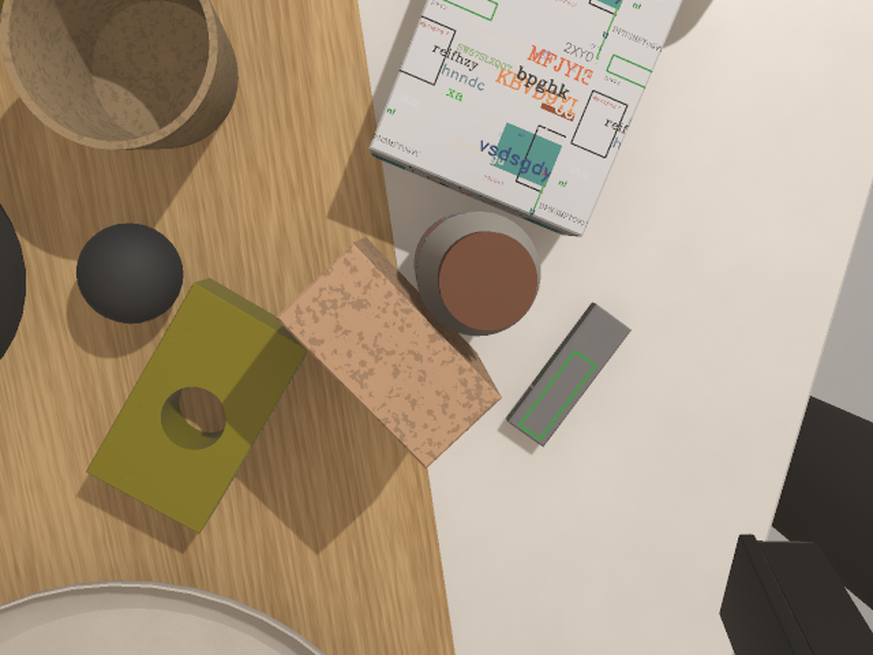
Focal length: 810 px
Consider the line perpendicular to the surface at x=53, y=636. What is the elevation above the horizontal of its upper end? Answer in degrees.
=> 90
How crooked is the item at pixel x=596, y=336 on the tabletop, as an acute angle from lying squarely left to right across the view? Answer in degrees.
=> 54
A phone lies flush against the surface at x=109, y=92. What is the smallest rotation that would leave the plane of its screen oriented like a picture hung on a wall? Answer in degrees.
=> 90
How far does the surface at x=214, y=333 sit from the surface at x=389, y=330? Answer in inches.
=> 3.8
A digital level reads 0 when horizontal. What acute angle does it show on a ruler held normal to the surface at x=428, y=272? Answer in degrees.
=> 22
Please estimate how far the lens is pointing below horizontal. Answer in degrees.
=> 82
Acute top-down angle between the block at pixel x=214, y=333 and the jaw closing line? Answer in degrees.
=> 60
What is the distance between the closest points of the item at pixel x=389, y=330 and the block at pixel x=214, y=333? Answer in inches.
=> 0.5
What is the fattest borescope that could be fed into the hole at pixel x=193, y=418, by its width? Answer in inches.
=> 1.0
